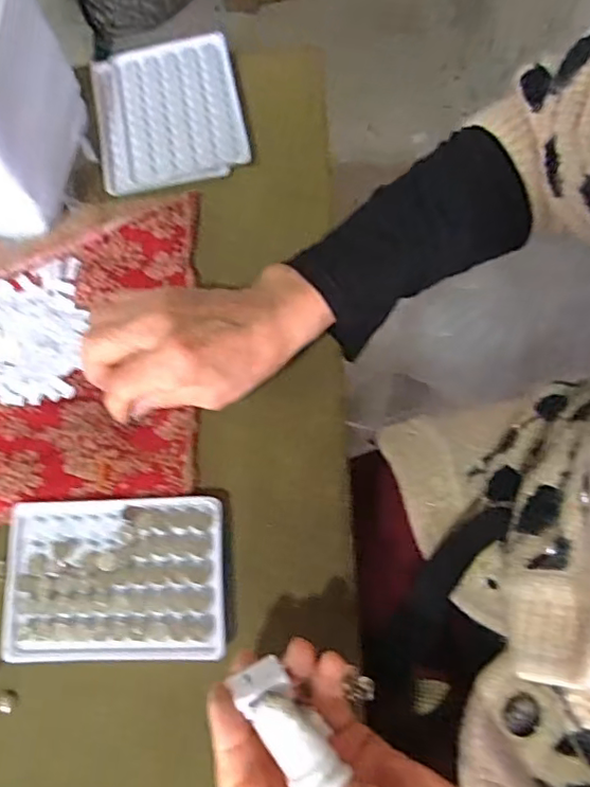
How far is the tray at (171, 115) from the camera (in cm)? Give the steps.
Endpoints: (97, 133), (243, 104)
Real span: about 11.6 cm
Span in pixels = sqrt((243 - 97)^2 + (133 - 104)^2) = 149 px
Focal length: about 610 px
Depth = focal length * real span / span in pixels = 610 * 11.6 / 149 = 47.5 cm
